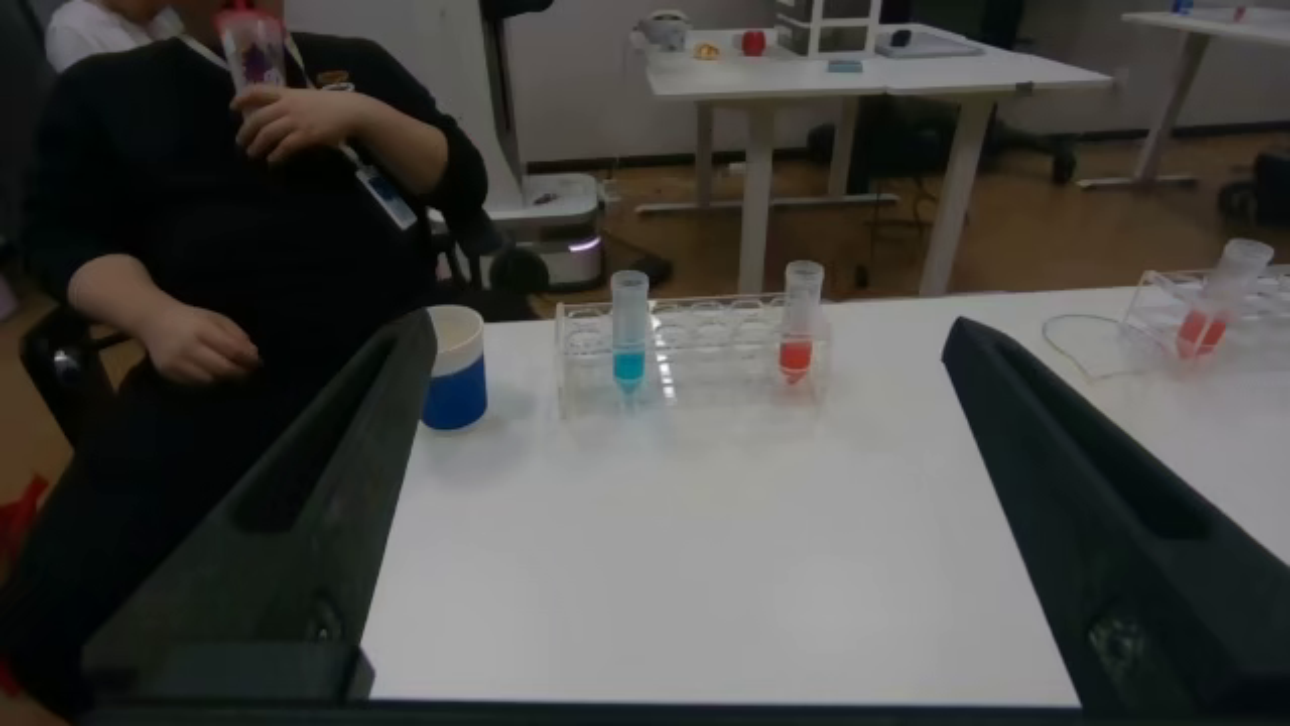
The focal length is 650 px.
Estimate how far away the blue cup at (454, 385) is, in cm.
55.0
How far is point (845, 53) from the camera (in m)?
1.980
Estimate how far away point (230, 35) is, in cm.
84.8
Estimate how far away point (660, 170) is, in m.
3.452
